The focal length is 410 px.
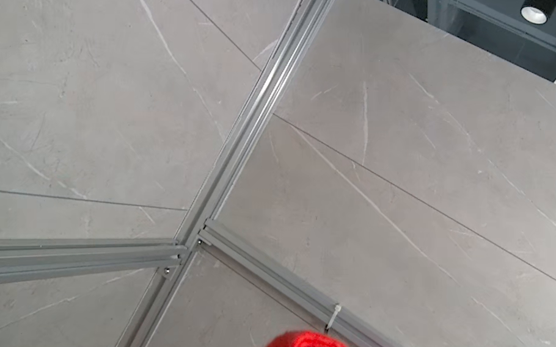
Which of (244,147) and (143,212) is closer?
(143,212)

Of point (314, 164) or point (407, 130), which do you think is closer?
point (407, 130)

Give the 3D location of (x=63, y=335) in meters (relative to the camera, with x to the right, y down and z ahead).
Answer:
(-0.285, 0.209, 0.616)

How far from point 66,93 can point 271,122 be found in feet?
1.155

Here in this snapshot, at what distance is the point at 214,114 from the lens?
664 mm

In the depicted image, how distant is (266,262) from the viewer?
2.226ft

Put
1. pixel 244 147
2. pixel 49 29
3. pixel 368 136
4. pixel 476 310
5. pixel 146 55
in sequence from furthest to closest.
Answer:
pixel 244 147
pixel 368 136
pixel 476 310
pixel 146 55
pixel 49 29

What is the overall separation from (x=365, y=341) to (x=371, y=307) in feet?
0.173

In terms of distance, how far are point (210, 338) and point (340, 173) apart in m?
0.344

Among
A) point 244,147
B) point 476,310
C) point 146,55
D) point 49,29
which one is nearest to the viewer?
point 49,29

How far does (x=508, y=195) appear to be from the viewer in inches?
22.73

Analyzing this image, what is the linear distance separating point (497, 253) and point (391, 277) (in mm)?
165

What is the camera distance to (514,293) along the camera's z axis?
555 mm

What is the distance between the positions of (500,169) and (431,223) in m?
0.132

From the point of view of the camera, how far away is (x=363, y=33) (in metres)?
0.700

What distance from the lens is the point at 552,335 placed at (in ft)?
1.731

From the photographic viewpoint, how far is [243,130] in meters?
0.726

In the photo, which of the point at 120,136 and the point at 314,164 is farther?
the point at 314,164

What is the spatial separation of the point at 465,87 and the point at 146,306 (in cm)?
63.3

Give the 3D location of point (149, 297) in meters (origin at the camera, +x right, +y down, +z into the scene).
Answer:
(-0.208, 0.199, 0.738)

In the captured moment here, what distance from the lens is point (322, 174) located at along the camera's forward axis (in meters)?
0.692

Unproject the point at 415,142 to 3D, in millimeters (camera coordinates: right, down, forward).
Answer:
(226, -48, 641)

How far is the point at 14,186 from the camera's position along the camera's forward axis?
450mm
